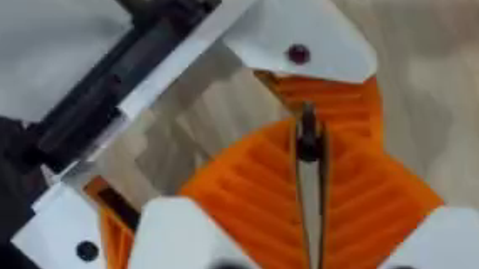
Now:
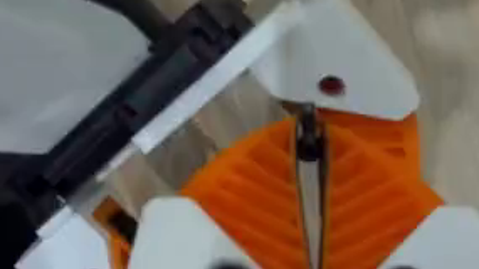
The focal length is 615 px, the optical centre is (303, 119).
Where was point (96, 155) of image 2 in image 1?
[85, 128]
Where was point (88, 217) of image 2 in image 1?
[79, 191]
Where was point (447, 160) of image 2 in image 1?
[423, 153]
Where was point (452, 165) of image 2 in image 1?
[428, 158]
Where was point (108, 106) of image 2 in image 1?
[95, 79]
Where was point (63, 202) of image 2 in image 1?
[55, 180]
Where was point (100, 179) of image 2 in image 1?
[89, 160]
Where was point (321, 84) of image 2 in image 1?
[289, 53]
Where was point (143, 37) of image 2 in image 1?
[125, 11]
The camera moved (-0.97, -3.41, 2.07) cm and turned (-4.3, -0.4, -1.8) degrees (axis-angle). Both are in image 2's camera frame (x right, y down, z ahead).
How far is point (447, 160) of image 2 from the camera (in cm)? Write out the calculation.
Match in image 1: (423, 153)
Lens distortion: small
With the camera's turn undone = (423, 153) rotated by (4.3, 0.4, 1.8) degrees = (427, 111)
Parallax in y = 111 - 160 = -49 px
Pixels from centre = 111 - 119 = -8 px
Depth = (focal length × move down - pixels from centre × move ahead) / parallax = (615 × (-3.41) - (-8) × 2.07) / (-49) = (-2097.15 - (-16.56)) / (-49) = -2080.59 / (-49) = 42.5 cm
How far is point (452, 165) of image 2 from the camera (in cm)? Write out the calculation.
Match in image 1: (428, 158)
Lens distortion: small
With the camera's turn undone = (428, 158) rotated by (4.3, 0.4, 1.8) degrees = (432, 116)
Parallax in y = 116 - 165 = -49 px
Pixels from centre = 116 - 119 = -3 px
Depth = (focal length × move down - pixels from centre × move ahead) / parallax = (615 × (-3.41) - (-3) × 2.07) / (-49) = (-2097.15 - (-6.21)) / (-49) = -2090.94 / (-49) = 42.7 cm
